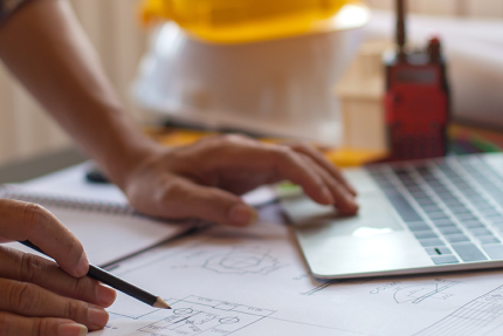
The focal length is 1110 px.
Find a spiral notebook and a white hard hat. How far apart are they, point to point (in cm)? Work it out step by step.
Spiral notebook: at (71, 210), depth ≈ 90.6 cm
White hard hat: at (247, 82), depth ≈ 119.4 cm
Gap in the image plane ≈ 18.0 cm
Depth gap = 119.4 - 90.6 = 28.8 cm
Total distance = √(gap in the image plane² + depth gap²) = √(18.0² + 28.8²) = 34.0 cm
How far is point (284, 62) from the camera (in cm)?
118.6
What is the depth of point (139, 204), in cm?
88.0
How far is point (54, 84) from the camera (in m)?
0.97
